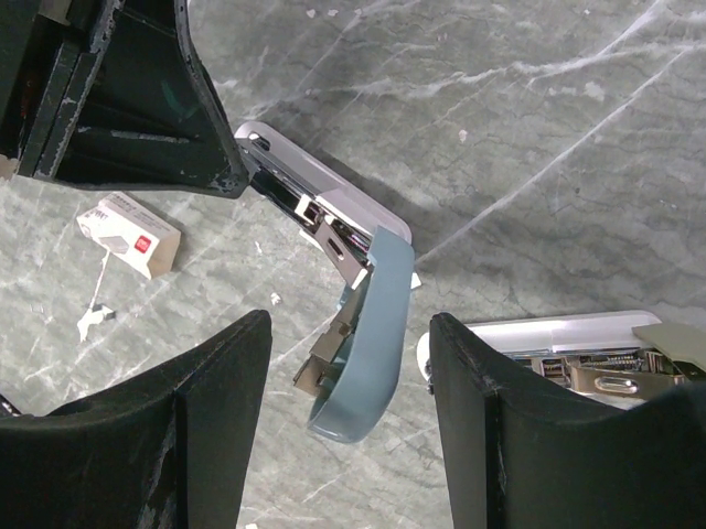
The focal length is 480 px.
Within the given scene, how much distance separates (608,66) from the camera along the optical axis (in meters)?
0.183

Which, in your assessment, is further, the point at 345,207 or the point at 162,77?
the point at 345,207

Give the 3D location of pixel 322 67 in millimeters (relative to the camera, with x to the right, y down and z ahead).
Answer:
(-14, -94, 229)

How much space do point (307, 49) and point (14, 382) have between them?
348 millimetres

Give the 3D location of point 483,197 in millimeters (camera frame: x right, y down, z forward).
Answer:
(58, -30, 212)

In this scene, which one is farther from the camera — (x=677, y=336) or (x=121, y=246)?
(x=121, y=246)

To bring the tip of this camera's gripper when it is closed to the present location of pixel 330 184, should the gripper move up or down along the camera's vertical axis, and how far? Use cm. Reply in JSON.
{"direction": "up", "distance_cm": 5.6}

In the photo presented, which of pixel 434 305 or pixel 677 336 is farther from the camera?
pixel 434 305

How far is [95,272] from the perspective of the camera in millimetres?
319

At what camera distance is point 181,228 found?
283mm

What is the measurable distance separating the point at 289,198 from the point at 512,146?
0.329 feet

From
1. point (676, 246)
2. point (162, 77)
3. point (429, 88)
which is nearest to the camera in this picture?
point (162, 77)

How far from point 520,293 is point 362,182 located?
0.298 ft

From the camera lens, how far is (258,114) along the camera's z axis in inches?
9.75

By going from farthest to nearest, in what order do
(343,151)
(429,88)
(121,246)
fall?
(121,246), (343,151), (429,88)

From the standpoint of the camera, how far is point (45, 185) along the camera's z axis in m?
0.321

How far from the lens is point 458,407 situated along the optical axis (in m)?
0.100

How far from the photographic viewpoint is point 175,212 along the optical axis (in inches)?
11.11

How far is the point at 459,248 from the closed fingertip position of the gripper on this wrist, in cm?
9.1

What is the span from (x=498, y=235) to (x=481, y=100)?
5.9 centimetres

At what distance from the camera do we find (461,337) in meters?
0.114

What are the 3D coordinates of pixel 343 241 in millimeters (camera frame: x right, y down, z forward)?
(-4, -9, 200)

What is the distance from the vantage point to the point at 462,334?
0.116m

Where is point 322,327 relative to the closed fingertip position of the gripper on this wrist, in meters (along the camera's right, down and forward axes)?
(-0.015, 0.016, 0.110)

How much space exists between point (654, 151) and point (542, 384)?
0.475ft

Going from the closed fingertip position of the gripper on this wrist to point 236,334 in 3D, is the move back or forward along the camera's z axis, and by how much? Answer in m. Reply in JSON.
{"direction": "back", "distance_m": 0.030}

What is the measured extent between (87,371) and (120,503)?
326 mm
